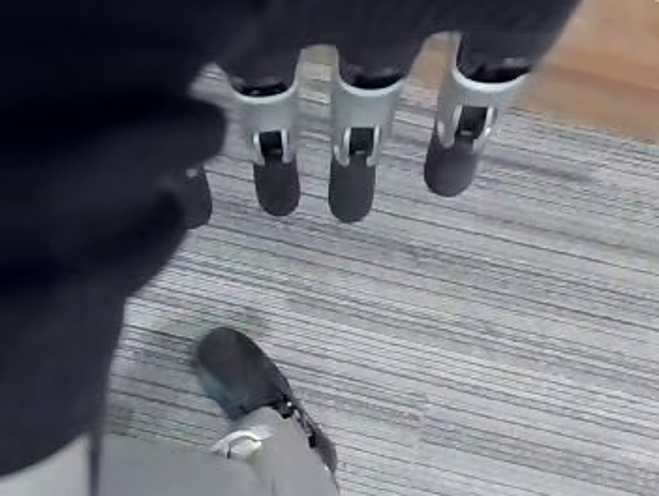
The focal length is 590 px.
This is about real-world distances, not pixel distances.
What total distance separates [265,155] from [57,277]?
128 millimetres

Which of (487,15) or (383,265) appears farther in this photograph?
(383,265)

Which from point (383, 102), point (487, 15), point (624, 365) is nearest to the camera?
point (487, 15)

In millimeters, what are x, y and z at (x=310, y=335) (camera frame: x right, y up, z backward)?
(-20, -91, -609)

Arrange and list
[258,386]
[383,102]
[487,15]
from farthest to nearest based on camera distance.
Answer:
[258,386]
[383,102]
[487,15]

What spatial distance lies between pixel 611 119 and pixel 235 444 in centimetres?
59.3

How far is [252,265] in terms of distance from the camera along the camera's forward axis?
620mm

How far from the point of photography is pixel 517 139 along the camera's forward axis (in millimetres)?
694

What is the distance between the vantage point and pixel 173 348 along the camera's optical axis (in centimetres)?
58.8

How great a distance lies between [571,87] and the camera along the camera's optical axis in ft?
2.166

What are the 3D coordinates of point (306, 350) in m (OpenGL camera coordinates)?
(-0.023, -0.106, -0.605)

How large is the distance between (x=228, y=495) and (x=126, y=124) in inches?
6.97

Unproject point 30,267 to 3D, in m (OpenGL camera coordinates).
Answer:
(-0.030, -0.002, -0.057)

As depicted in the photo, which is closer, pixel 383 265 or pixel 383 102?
pixel 383 102

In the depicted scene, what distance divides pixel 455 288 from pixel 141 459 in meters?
0.497

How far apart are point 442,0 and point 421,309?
554mm

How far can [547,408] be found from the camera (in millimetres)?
618

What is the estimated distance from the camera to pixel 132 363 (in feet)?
1.898

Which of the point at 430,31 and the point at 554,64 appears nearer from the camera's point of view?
the point at 430,31

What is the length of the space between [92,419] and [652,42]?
637 mm

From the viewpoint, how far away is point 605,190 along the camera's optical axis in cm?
69.0

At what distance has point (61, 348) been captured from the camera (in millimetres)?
64

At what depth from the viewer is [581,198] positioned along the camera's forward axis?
0.685 metres
